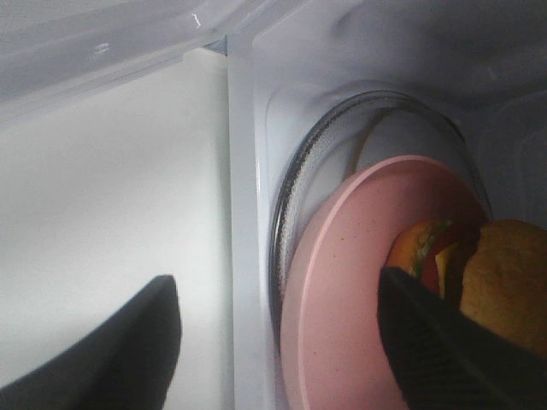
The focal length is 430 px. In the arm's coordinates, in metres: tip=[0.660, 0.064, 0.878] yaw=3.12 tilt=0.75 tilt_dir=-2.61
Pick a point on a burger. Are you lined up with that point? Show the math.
Burger: pixel (504, 282)
Where the gripper would land, going straight down: (106, 249)
Gap right in the picture ≈ 0.153 m
Gap up in the picture ≈ -0.014 m
Picture right, in the arm's axes = (cos(yaw), sin(yaw)) = (cos(3.12), sin(3.12)) = (-1.000, 0.022)
Picture up, in the arm's axes = (-sin(yaw), cos(yaw)) = (-0.022, -1.000)
Move = gap right × picture right + gap up × picture up = 0.153 × (-1.000, 0.022) + (-0.014) × (-0.022, -1.000) = (-0.153, 0.017) m
New position = tip + move = (0.660, 0.064) + (-0.153, 0.017) = (0.507, 0.081) m
Length of the move = √((-0.153)² + 0.017²) = 0.154 m
Lined up (within 0.02 m)? 0.154 ≥ 0.02, so no
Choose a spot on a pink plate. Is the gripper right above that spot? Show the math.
Pink plate: pixel (341, 290)
Where the gripper would land, going straight down: (106, 249)
Gap right in the picture ≈ 0.119 m
Gap up in the picture ≈ -0.028 m
Picture right, in the arm's axes = (cos(yaw), sin(yaw)) = (cos(3.12), sin(3.12)) = (-1.000, 0.022)
Picture up, in the arm's axes = (-sin(yaw), cos(yaw)) = (-0.022, -1.000)
Move = gap right × picture right + gap up × picture up = 0.119 × (-1.000, 0.022) + (-0.028) × (-0.022, -1.000) = (-0.118, 0.031) m
New position = tip + move = (0.660, 0.064) + (-0.118, 0.031) = (0.542, 0.095) m
Length of the move = √((-0.118)² + 0.031²) = 0.122 m
Lined up (within 0.02 m)? 0.122 ≥ 0.02, so no
